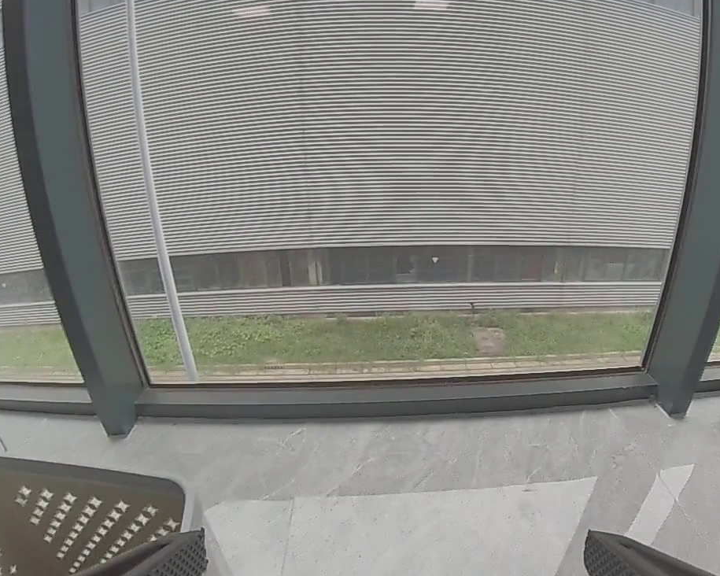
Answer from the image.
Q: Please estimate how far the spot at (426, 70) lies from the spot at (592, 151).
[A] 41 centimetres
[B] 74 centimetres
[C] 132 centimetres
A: A
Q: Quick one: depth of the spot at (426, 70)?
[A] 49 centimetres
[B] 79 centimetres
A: B
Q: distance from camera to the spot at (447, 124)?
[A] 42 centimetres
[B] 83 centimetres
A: B
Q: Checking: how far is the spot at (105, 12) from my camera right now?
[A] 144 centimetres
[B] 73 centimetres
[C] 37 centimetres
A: B
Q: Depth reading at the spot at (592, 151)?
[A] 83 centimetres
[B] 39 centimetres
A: A
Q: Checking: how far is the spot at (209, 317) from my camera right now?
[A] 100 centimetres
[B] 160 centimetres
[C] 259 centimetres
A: A
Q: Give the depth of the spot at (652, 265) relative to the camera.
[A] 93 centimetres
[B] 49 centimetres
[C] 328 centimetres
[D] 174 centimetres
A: A
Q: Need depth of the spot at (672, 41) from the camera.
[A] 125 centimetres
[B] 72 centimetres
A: B
